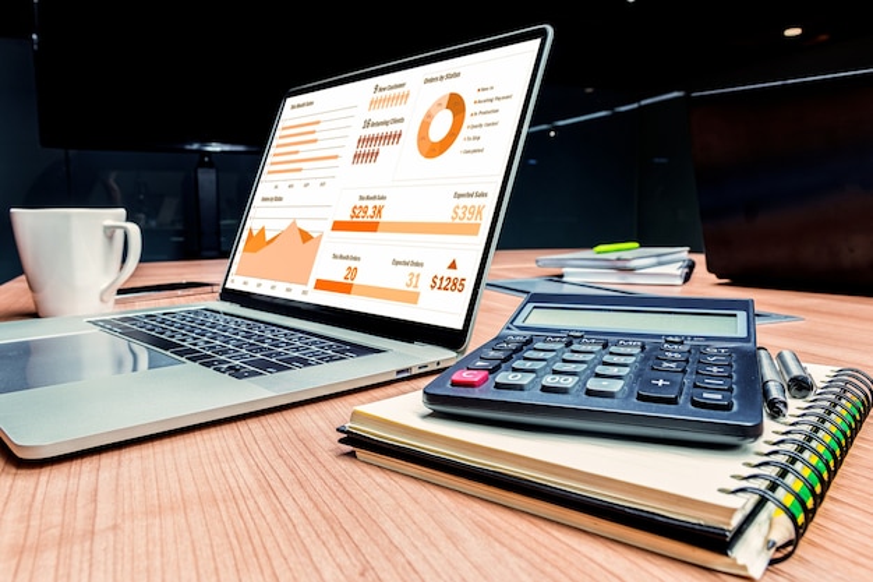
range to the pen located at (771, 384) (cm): 44
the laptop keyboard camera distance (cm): 60
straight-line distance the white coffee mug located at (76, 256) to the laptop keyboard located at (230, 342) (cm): 23
